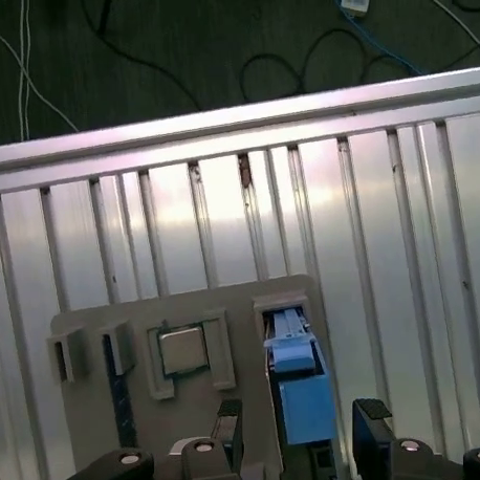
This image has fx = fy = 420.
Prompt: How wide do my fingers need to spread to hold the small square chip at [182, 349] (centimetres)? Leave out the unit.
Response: 3.2

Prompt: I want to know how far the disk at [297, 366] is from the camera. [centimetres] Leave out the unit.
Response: 16.9

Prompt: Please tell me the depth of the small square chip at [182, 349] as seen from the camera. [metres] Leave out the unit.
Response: 0.312

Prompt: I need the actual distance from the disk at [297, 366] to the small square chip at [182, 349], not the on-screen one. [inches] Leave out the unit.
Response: 6.5

